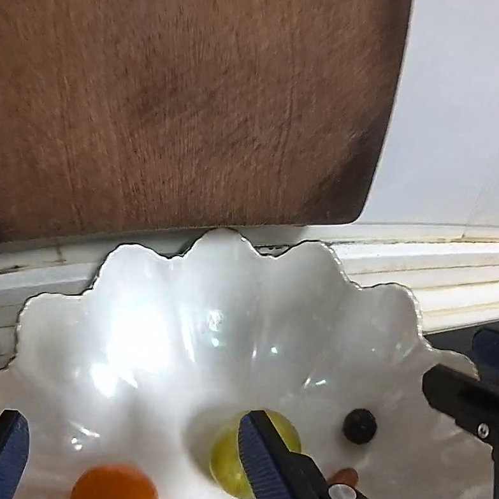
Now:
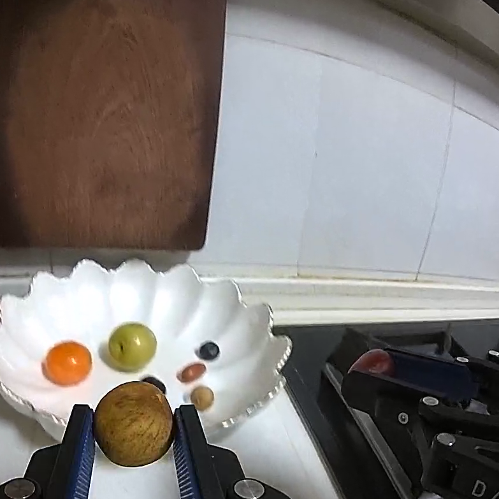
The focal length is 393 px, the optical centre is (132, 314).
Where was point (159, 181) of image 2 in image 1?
[286, 83]
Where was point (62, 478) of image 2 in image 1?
on the gripper
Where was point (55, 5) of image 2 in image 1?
out of view
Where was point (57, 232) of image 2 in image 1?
[51, 209]
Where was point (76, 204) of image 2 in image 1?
[86, 147]
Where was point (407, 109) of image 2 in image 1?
out of view
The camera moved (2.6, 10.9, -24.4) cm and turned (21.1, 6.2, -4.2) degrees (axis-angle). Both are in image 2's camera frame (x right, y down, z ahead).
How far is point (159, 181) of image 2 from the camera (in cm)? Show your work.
Same point in image 1: (286, 83)
Lens distortion: too large to triangulate
Estimated depth: about 41.6 cm
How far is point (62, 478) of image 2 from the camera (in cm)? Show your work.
Same point in image 1: it moves with the camera, so can't triangulate
Estimated depth: about 8.5 cm
